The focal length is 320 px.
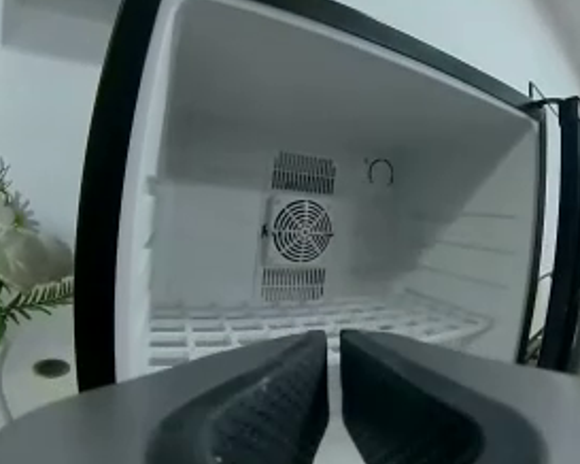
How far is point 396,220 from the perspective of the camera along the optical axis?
466 mm

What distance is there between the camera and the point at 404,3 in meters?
0.69

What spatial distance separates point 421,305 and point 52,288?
42.3cm

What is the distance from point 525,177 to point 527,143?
0.04m

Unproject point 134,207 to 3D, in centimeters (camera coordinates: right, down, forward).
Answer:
(-7.8, -1.1, 15.5)

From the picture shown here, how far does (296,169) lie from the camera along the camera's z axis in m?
0.40

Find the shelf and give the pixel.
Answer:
[202,324]

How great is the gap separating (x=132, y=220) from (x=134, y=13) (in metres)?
0.11

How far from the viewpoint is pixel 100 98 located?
0.14m

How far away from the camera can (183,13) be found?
15.5 cm

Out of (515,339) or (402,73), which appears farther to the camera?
(515,339)

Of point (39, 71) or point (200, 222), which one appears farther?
point (39, 71)

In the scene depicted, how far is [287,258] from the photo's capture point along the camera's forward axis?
40.9 cm

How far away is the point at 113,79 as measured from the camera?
13.9cm

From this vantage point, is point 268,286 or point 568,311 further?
point 268,286

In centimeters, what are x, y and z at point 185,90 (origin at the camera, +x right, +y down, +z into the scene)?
(-10.0, -12.9, 27.6)

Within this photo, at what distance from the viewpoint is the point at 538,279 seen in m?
0.30

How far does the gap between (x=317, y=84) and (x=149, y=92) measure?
14.6cm
